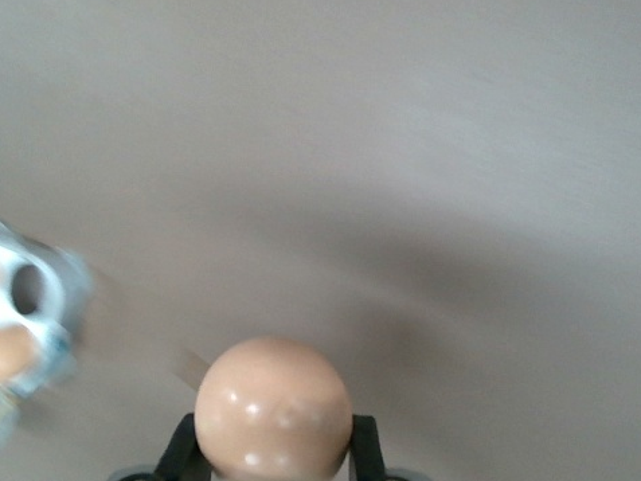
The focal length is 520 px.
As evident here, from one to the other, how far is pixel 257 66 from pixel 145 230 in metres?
0.13

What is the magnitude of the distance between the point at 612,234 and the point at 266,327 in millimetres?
211

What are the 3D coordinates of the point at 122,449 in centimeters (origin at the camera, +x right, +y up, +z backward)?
(-14.7, -15.6, -37.9)

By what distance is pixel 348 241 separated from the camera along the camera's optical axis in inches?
12.64

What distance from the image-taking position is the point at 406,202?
310mm

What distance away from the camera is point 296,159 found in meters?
0.33

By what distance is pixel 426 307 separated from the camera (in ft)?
1.02

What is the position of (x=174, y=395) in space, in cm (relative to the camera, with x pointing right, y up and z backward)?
(-10.4, -11.0, -36.4)

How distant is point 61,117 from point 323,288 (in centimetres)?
22.3

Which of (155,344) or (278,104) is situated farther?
(155,344)

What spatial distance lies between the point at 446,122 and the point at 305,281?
128 millimetres

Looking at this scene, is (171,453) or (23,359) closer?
(171,453)

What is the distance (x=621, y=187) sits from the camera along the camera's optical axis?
0.28m

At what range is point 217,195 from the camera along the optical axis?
34.2cm

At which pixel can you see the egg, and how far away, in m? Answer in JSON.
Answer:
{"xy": [272, 419], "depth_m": 0.128}

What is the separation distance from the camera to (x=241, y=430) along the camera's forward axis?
0.13 metres

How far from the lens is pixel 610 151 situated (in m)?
0.28

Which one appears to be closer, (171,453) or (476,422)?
(171,453)
